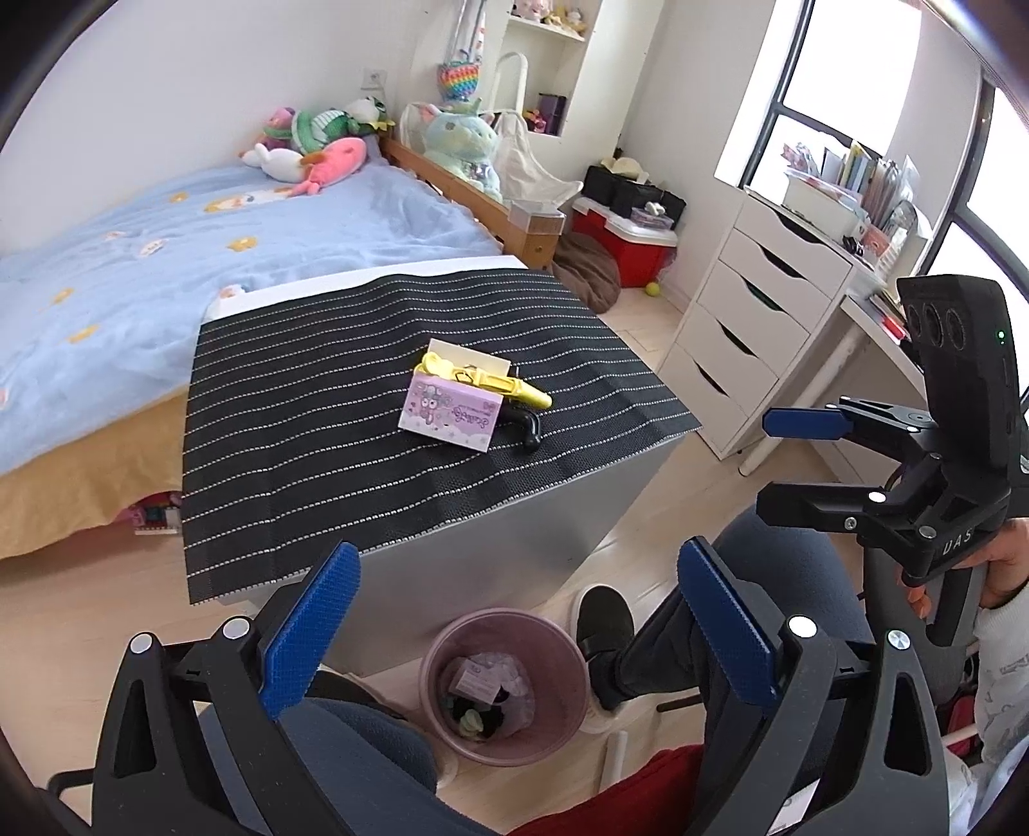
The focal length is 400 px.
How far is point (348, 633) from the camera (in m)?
0.318
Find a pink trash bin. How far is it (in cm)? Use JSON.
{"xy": [555, 665], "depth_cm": 49.0}
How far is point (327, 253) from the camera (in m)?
0.522
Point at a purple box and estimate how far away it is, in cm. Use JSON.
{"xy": [448, 410], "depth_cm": 26.5}
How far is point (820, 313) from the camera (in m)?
0.676
